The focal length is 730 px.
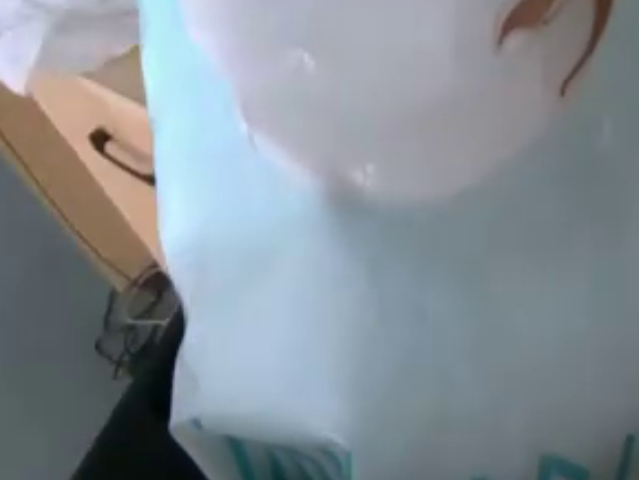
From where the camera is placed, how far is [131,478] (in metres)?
0.079

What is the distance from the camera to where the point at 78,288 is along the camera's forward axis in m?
1.870

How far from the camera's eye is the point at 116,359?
1677 mm

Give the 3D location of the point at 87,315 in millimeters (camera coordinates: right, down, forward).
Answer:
(-542, 179, 1798)

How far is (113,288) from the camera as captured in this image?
6.031ft

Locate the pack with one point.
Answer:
(458, 164)

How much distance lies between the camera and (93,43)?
55.6 cm

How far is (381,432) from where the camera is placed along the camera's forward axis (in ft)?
0.229

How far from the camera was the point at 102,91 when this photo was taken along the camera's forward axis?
562 millimetres

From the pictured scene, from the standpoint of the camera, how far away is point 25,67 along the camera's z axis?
55.4 cm

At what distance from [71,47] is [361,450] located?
0.541m

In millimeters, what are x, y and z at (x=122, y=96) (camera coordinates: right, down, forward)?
(-139, -103, 538)
